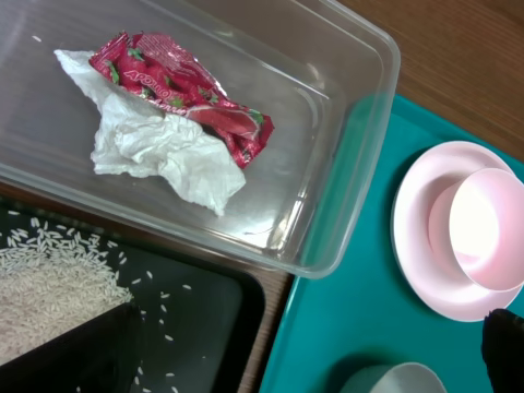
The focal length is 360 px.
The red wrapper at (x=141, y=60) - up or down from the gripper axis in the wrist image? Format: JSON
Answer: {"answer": "up"}
